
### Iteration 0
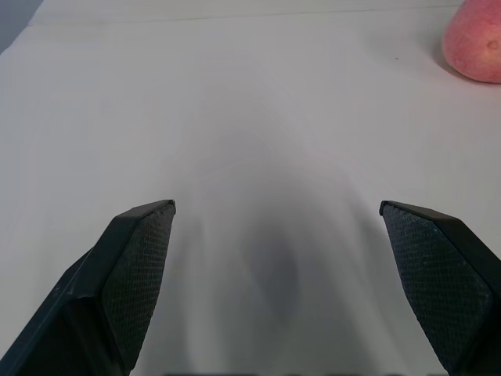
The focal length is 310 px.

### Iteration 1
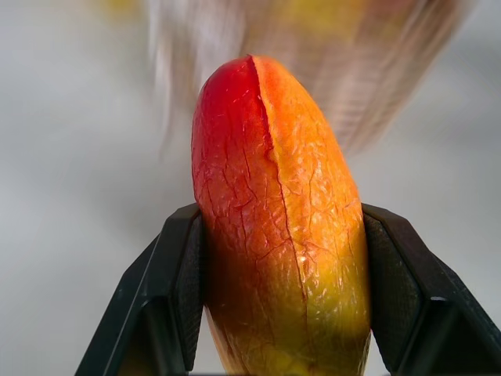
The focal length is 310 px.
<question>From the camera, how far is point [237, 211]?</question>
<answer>7.2 cm</answer>
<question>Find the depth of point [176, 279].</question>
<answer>6.1 cm</answer>
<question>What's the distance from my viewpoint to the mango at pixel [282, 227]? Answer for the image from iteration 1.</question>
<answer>6.7 cm</answer>
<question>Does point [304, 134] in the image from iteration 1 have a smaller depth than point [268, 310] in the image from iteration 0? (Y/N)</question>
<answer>Y</answer>
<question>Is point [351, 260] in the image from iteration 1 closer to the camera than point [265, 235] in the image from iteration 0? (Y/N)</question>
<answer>Y</answer>
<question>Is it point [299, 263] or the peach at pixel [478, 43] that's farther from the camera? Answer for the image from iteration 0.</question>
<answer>the peach at pixel [478, 43]</answer>
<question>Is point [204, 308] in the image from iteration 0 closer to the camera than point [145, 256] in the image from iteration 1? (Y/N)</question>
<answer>N</answer>
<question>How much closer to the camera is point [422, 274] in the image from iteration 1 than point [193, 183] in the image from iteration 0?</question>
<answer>8.8 cm</answer>
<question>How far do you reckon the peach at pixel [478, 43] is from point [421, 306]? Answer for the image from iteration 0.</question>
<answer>19.5 cm</answer>
